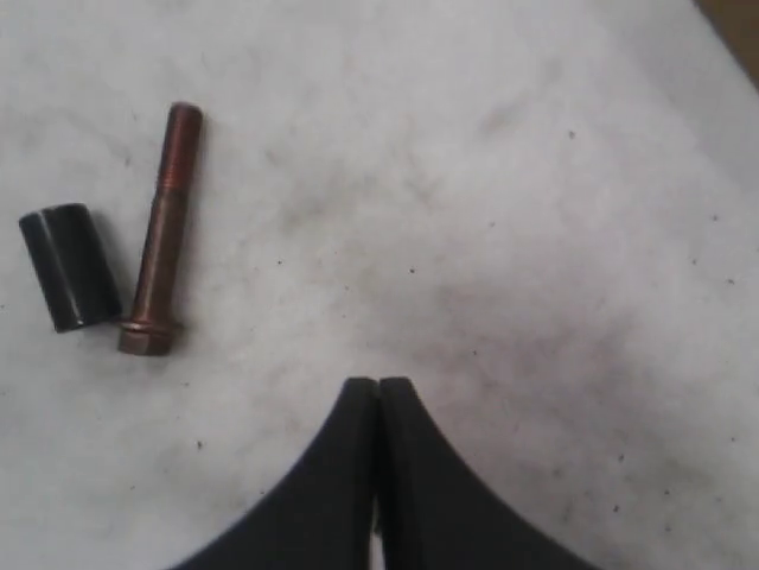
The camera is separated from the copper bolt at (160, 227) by 0.171 meters.
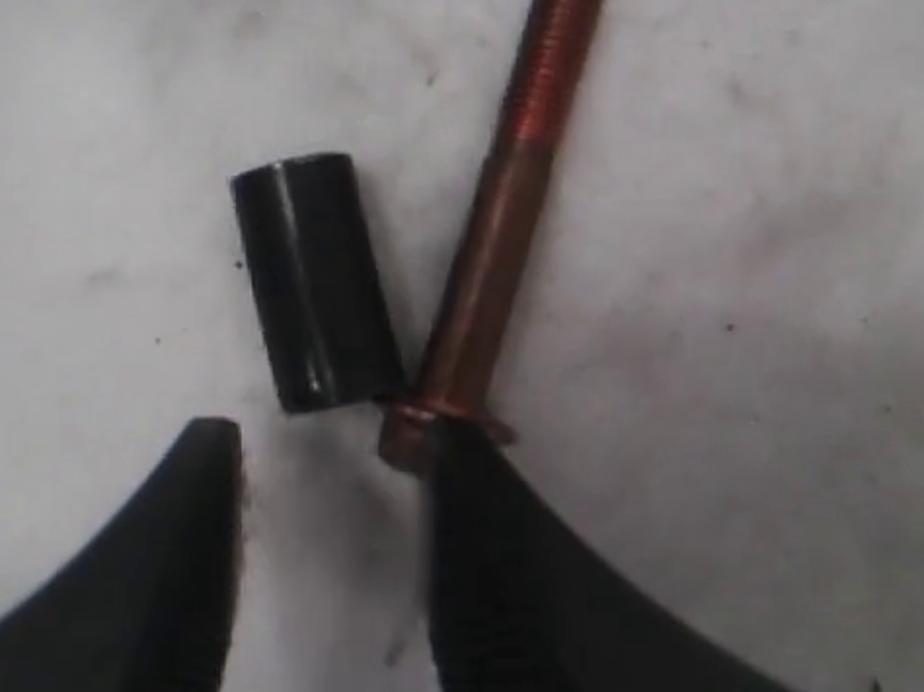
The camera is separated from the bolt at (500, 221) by 0.128 meters.
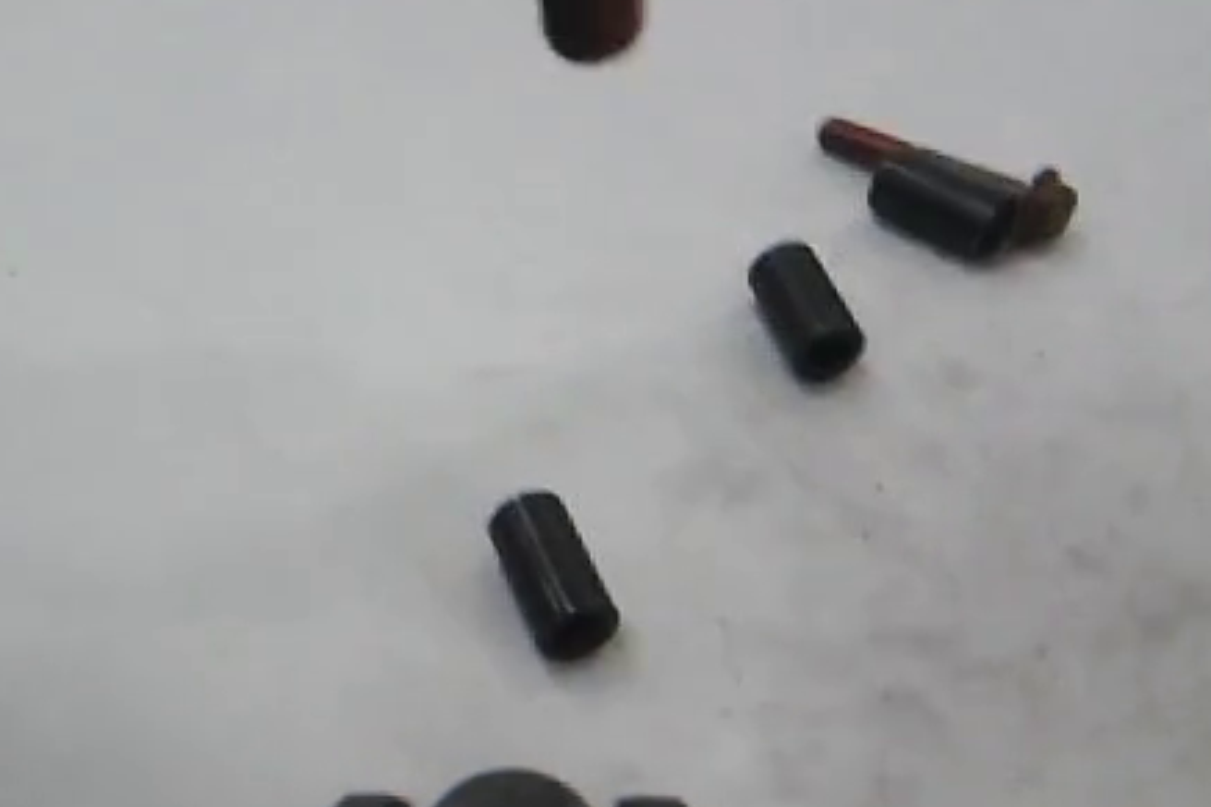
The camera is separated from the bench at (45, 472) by 0.327 meters.
